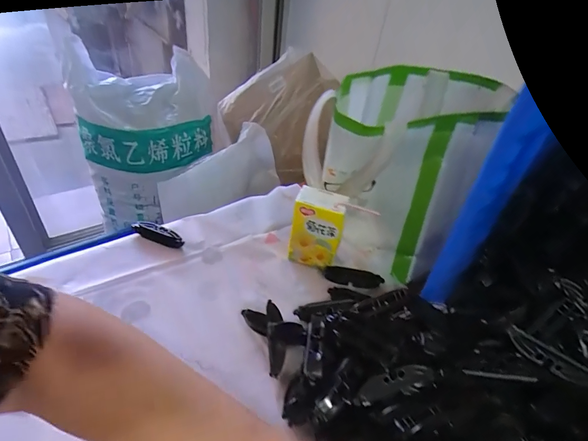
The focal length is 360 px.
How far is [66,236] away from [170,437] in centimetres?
115.6

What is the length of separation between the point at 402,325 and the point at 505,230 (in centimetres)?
15.4

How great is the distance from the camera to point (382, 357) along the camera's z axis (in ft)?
1.17

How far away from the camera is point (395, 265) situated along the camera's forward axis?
49.9 cm

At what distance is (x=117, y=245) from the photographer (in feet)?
1.62

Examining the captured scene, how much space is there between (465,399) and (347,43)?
783 millimetres

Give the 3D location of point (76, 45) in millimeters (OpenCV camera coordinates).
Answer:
(-551, -444, 905)

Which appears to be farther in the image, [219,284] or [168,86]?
[168,86]

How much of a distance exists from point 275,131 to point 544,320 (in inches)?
30.18

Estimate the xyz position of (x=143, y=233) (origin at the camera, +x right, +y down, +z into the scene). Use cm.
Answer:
(-21.6, 1.9, 51.3)

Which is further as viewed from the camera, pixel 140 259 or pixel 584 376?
pixel 140 259

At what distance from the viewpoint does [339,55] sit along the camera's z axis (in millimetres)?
859

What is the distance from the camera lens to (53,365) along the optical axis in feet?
0.71

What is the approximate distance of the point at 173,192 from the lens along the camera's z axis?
921 millimetres

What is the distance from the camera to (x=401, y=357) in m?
0.36

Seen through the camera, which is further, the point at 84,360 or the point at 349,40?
the point at 349,40

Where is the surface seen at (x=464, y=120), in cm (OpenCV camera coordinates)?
(18.6, -11.0, 39.1)

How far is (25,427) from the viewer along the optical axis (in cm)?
31.9

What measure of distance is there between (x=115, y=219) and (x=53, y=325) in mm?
848

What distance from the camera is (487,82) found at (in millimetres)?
444

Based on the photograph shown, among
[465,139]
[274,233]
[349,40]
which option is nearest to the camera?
[465,139]

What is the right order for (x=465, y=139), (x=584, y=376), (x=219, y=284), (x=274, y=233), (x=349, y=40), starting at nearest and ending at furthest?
(x=584, y=376)
(x=465, y=139)
(x=219, y=284)
(x=274, y=233)
(x=349, y=40)

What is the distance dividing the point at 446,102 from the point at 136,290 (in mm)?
453
